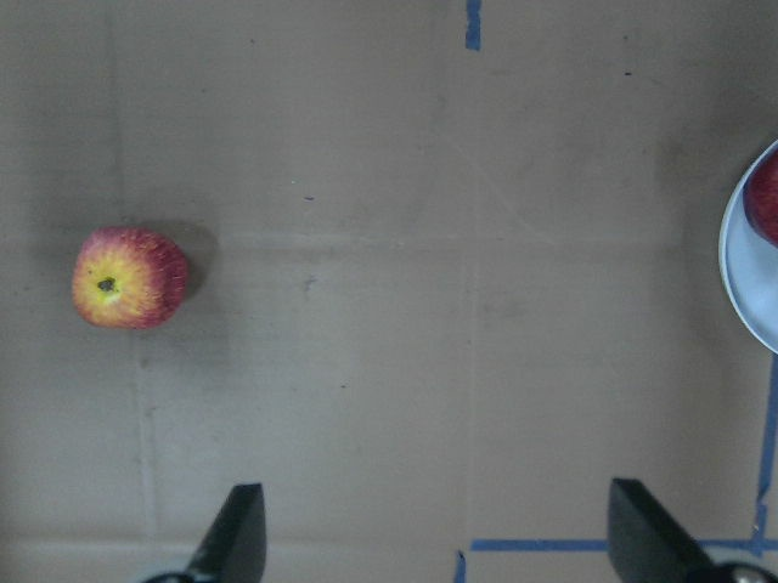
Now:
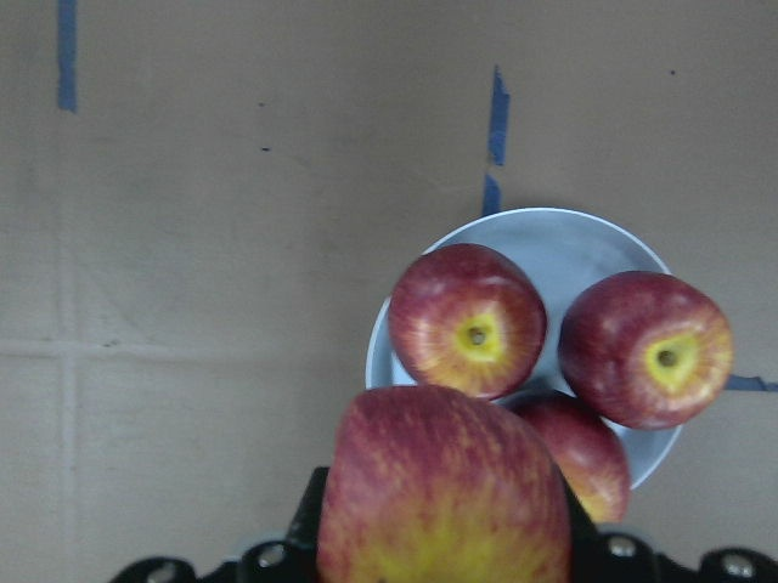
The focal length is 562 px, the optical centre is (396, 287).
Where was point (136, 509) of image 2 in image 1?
[517, 375]
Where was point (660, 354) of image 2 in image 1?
out of view
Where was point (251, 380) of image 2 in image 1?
[612, 263]
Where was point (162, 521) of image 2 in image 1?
[537, 384]
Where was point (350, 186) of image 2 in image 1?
[695, 99]
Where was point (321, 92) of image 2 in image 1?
[673, 25]
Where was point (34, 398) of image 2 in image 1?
[439, 286]
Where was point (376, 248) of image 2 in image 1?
[714, 149]
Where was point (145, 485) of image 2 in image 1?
[525, 354]
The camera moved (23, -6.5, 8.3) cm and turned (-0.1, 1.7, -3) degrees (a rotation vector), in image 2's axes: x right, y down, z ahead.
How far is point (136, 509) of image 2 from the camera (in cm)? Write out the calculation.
Match in image 1: (517, 375)
Lens distortion: small
With the camera's turn undone = (517, 375) rotated by (0.1, -1.7, 3) degrees = (495, 379)
Parallax in x = 495 − 136 = 359 px
Pixels from centre = 495 − 396 = 99 px
Depth = (focal length × move right − pixels from centre × move ahead) ÷ parallax = (562 × 23 − 99 × 8.3) ÷ 359 = (12926 − 821.7) ÷ 359 = 12104.3 ÷ 359 = 33.7 cm
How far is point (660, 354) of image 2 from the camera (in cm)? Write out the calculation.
Match in image 1: out of view, so can't triangulate
Depth ≈ 26.0 cm
